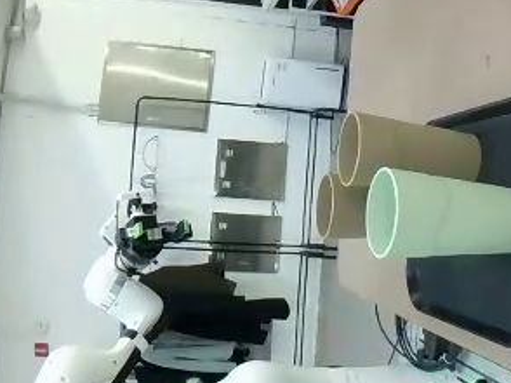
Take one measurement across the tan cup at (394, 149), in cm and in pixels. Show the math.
True size: about 17.0 cm
Edge pixels: (339, 149), (480, 149)
Apparent size = 480 - 339 = 141 px
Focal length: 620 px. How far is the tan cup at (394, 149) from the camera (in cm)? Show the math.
Depth = focal length * true size / apparent size = 620 * 17.0 / 141 = 74.8 cm
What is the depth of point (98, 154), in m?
4.29
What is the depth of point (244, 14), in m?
4.53
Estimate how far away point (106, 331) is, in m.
4.35
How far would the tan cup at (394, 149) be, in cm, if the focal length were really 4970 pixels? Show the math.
Depth = focal length * true size / apparent size = 4970 * 17.0 / 141 = 599.2 cm
